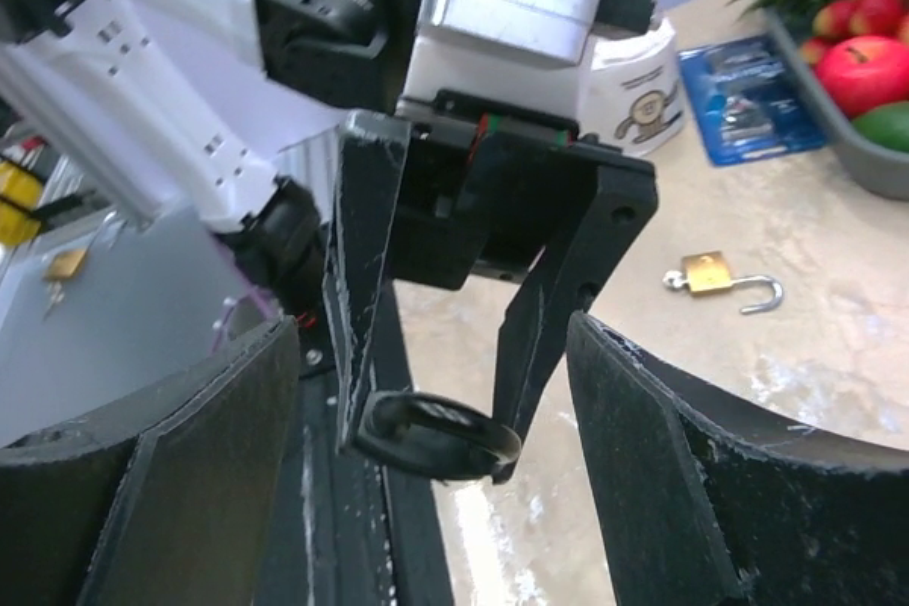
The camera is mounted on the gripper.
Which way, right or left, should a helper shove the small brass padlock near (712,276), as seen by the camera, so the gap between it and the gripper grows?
Right
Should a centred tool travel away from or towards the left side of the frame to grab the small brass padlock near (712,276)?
Away from
